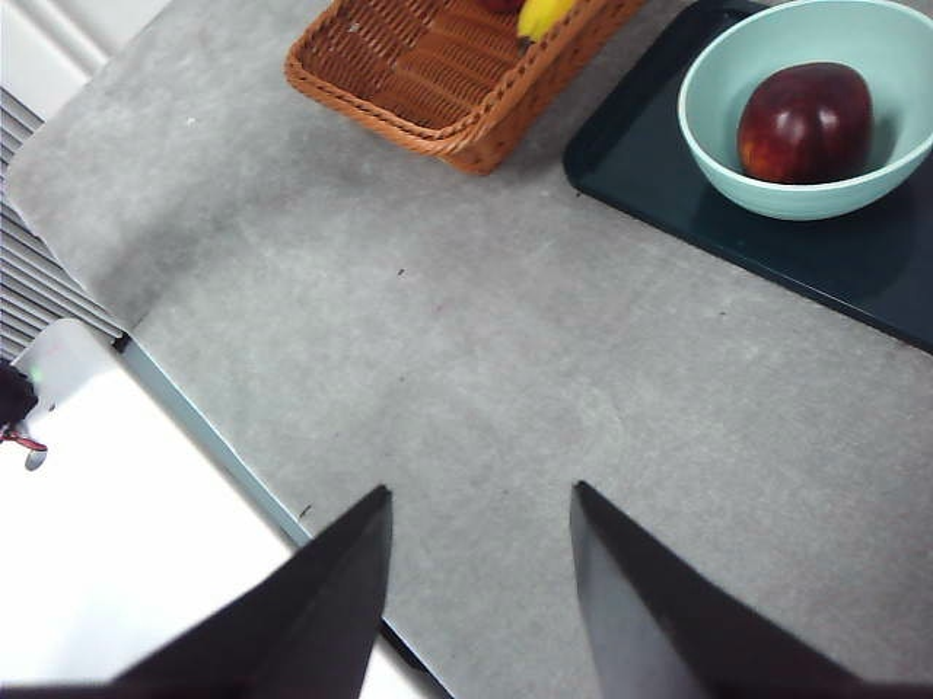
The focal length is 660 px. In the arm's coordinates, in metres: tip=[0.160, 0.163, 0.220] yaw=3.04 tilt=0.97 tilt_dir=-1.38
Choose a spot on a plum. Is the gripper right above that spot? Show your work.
Plum: at (805, 120)
Where the gripper would land: (651, 642)
Gap right in the image ≈ 0.105 m
Gap up in the image ≈ 0.208 m
Image right, in the arm's axes = (cos(yaw), sin(yaw)) = (cos(3.04), sin(3.04)) = (-0.995, 0.101)
Image up, in the arm's axes = (-sin(yaw), cos(yaw)) = (-0.101, -0.995)
Move = gap right × image right + gap up × image up = 0.105 × (-0.995, 0.101) + 0.208 × (-0.101, -0.995) = (-0.125, -0.196) m
Target = tip + move = (0.160, 0.163) + (-0.125, -0.196) = (0.035, -0.033) m
Length of the move = √((-0.125)² + (-0.196)²) = 0.232 m
Lined up (within 0.02 m)? 0.232 ≥ 0.02, so no
